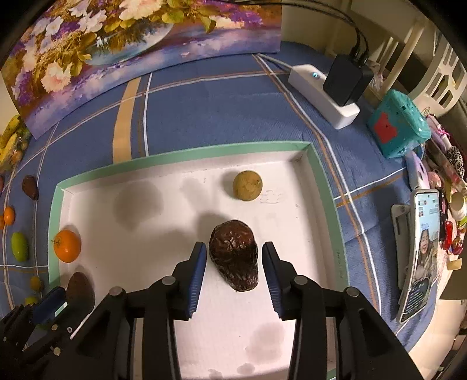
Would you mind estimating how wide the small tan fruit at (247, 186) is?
~2.5cm
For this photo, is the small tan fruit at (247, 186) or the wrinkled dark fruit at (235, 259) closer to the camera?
the wrinkled dark fruit
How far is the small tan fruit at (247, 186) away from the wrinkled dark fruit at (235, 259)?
~5.9cm
